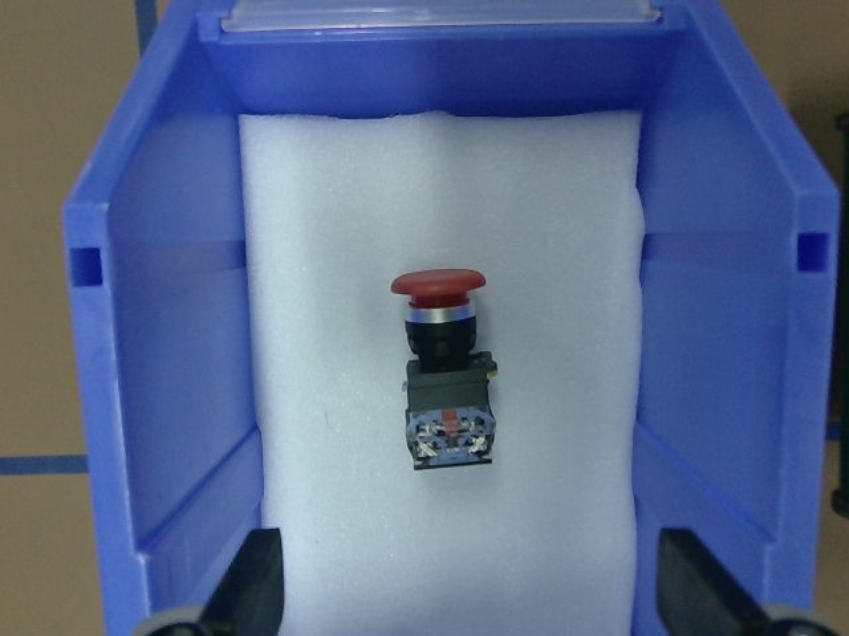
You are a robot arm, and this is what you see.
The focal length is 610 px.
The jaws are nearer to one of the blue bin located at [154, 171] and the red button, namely the red button.
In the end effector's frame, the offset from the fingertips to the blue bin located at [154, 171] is 9.6 cm left, 10.0 cm up and 3.7 cm forward.
